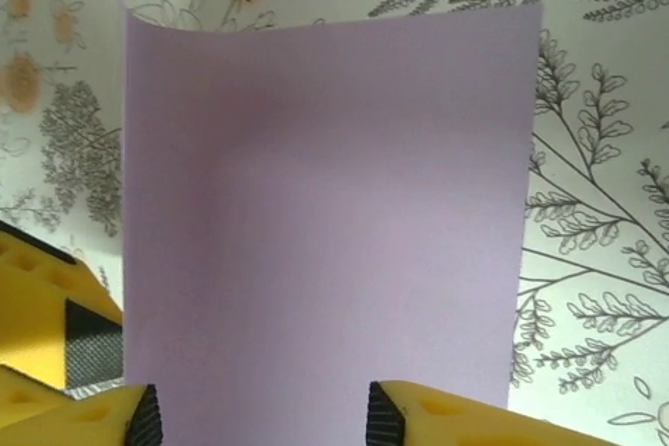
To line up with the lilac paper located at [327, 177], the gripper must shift right.
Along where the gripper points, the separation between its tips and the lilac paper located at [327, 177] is 9 centimeters.
